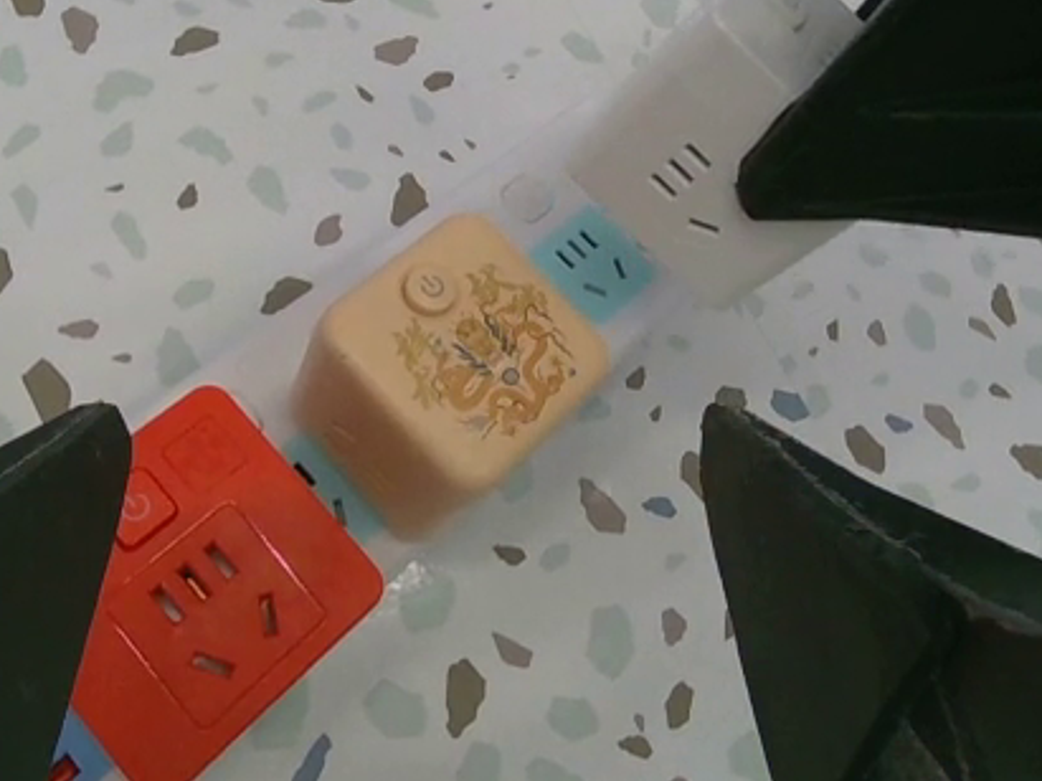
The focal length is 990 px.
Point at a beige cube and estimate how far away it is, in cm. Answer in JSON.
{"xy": [452, 361], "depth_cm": 23.0}
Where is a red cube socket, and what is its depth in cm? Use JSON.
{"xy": [237, 581], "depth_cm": 19.3}
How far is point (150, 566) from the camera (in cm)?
18.9
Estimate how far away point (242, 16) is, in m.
0.375
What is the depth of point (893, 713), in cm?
8.5
